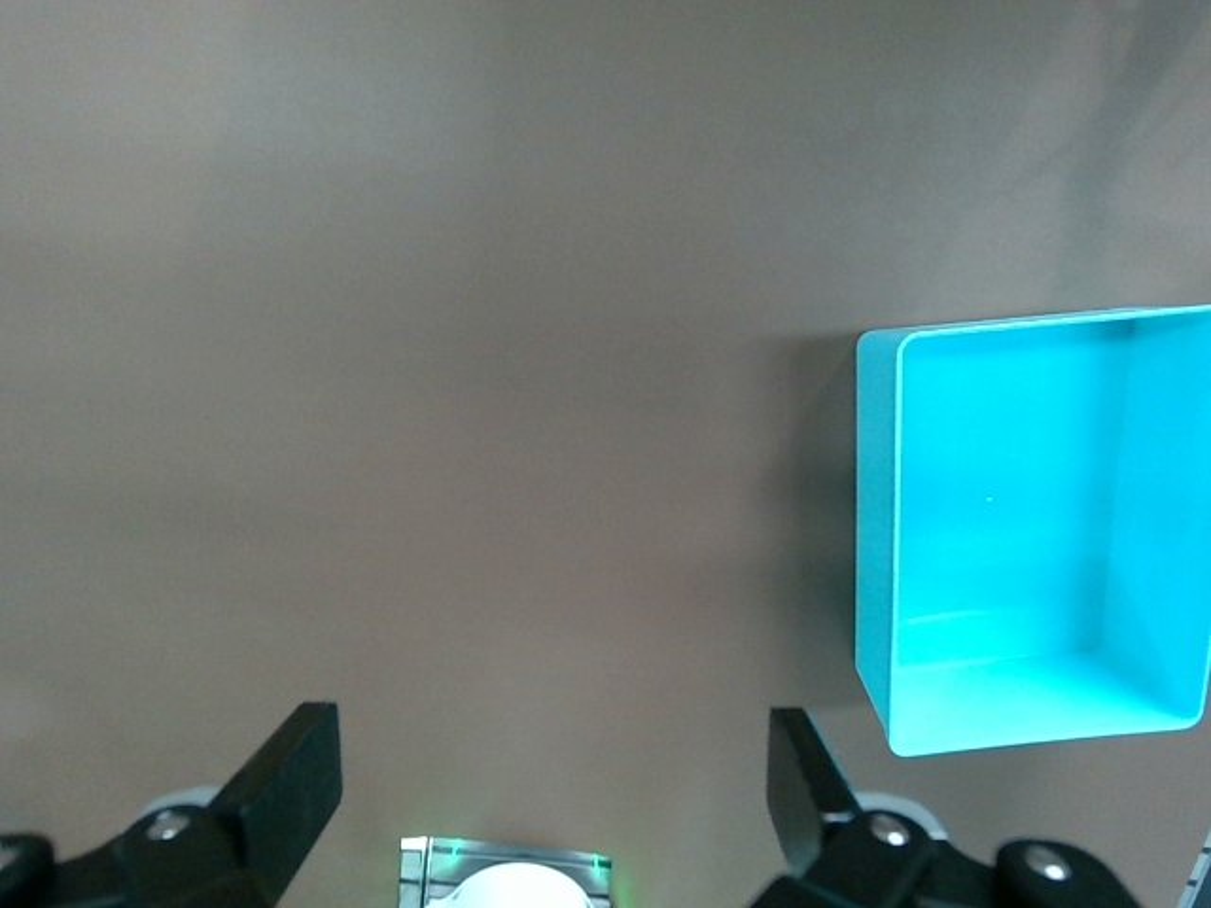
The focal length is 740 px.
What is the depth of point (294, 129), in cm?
51.9
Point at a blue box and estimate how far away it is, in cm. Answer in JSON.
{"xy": [1035, 449], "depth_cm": 59.3}
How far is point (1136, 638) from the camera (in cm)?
59.7
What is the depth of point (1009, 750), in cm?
66.9
